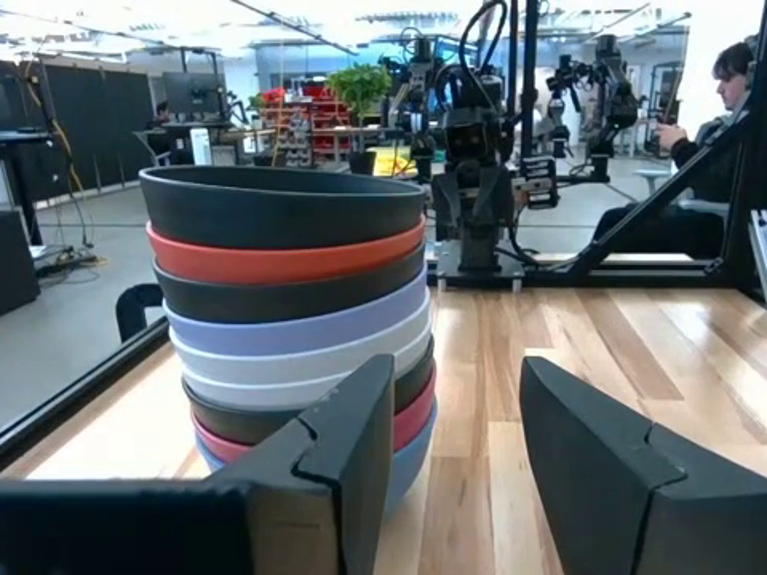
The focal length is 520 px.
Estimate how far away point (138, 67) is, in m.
5.00
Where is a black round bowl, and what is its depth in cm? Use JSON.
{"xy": [221, 206], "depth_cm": 21.9}
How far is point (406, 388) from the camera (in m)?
0.28
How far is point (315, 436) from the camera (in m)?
0.07
